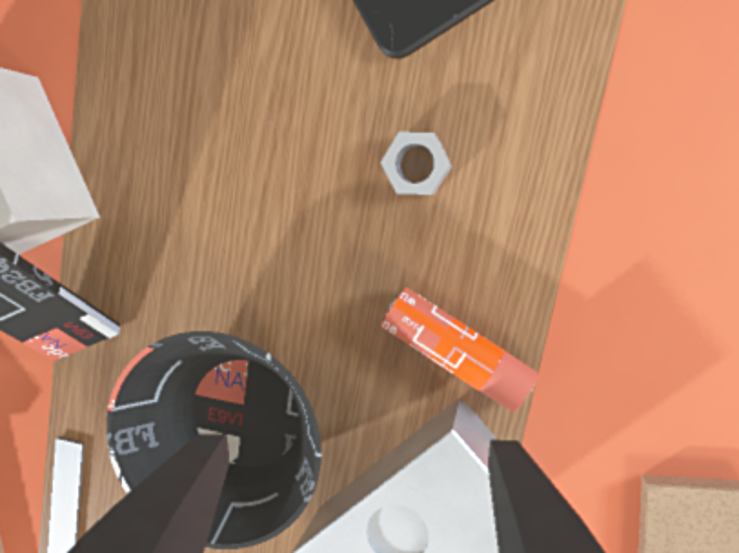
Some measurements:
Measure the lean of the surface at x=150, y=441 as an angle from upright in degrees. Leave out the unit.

28

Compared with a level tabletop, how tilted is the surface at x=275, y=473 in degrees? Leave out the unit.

60

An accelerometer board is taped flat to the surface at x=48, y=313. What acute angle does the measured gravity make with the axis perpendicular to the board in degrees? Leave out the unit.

46

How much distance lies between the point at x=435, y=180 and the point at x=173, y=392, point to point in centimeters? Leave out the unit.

16.1

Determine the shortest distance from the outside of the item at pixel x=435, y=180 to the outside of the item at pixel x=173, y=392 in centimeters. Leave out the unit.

8.7

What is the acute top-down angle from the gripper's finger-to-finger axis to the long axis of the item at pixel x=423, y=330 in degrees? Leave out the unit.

31

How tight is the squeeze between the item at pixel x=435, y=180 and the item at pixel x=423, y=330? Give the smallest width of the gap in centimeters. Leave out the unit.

4.1

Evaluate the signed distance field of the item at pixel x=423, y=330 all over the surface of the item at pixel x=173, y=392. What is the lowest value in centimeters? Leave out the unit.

4.4

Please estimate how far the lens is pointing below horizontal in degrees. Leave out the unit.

76

